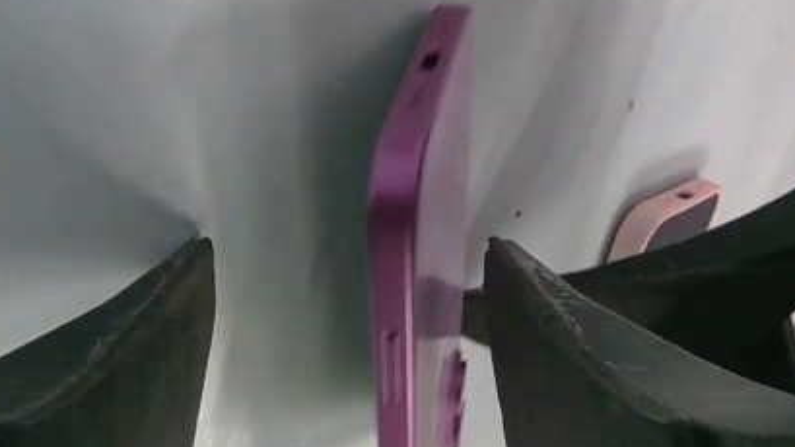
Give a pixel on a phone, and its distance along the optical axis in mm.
(x=414, y=276), 129 millimetres
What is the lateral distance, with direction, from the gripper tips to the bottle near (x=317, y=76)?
not found
